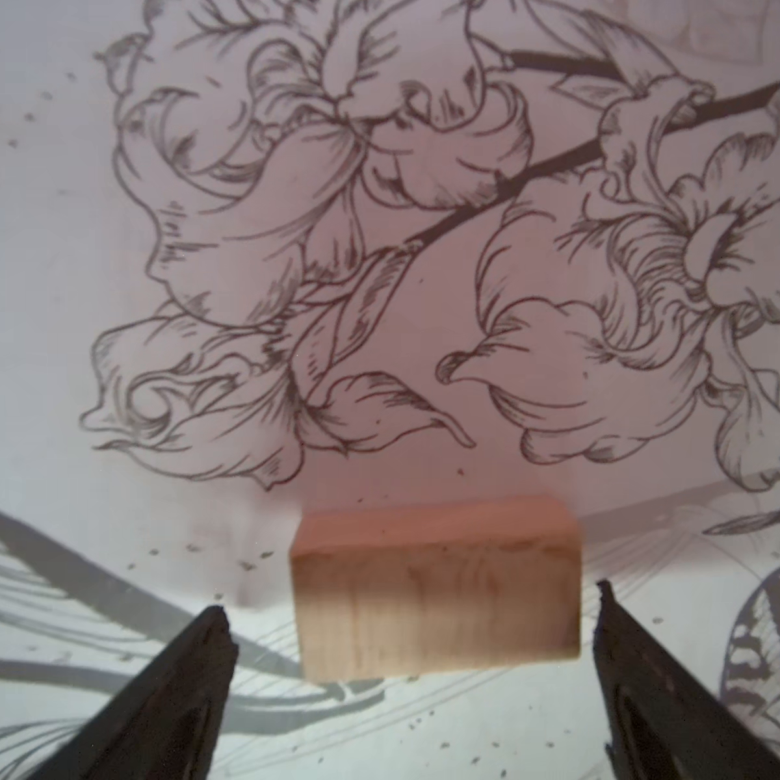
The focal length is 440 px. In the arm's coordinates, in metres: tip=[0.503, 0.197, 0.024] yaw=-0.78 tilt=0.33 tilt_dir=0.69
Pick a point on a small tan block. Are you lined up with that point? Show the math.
Small tan block: pixel (444, 586)
Where the gripper would land: (415, 632)
Gap right in the image ≈ 0.006 m
Gap up in the image ≈ 0.012 m
Image right, in the arm's axes = (cos(yaw), sin(yaw)) = (cos(-0.78), sin(-0.78)) = (0.711, -0.703)
Image up, in the arm's axes = (-sin(yaw), cos(yaw)) = (0.703, 0.711)
Move = gap right × image right + gap up × image up = 0.006 × (0.711, -0.703) + 0.012 × (0.703, 0.711) = (0.013, 0.004) m
Target = tip + move = (0.503, 0.197) + (0.013, 0.004) = (0.516, 0.201) m
Distance to move = √(0.013² + 0.004²) = 0.014 m
Lined up (within 0.02 m)? 0.014 < 0.02, so yes
